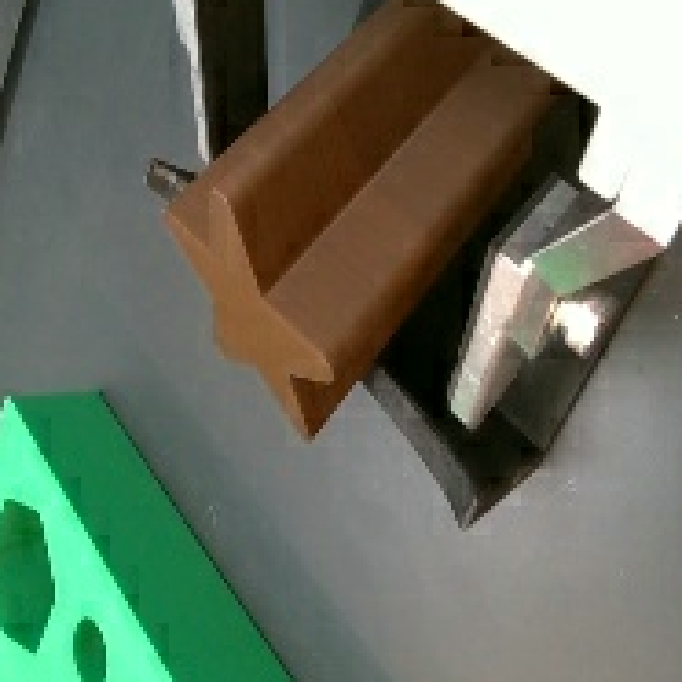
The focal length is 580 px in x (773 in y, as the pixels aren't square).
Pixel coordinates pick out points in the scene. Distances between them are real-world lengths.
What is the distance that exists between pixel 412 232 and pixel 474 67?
0.047 metres

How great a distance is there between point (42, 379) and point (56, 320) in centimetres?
2.9

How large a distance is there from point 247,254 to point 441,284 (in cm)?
10.0

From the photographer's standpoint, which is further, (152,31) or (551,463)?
(152,31)

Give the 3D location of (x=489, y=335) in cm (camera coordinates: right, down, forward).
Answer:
(3.0, -0.1, 11.7)

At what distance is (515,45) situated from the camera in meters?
0.079

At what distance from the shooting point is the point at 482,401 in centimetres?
12.9

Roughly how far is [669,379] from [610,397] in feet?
0.052

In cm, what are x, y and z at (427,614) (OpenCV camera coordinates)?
(3.1, 7.3, 20.5)

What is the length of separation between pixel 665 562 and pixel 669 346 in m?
0.047

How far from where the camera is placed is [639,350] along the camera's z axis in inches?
6.86

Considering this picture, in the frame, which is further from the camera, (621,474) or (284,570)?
(284,570)

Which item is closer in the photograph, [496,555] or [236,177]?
[236,177]

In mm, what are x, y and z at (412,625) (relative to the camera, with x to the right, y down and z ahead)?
(26, 77, 208)

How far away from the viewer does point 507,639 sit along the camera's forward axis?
19.1 centimetres

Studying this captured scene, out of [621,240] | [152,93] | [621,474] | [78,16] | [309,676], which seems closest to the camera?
[621,240]

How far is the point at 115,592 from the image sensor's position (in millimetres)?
214

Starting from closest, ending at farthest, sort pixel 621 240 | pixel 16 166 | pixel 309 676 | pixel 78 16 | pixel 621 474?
pixel 621 240
pixel 621 474
pixel 309 676
pixel 78 16
pixel 16 166

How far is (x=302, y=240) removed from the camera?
0.399 ft

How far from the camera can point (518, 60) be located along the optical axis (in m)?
0.151

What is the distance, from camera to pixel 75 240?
1.003 ft

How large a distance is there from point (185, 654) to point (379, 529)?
8.1 centimetres

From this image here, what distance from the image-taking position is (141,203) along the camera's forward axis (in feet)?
0.919
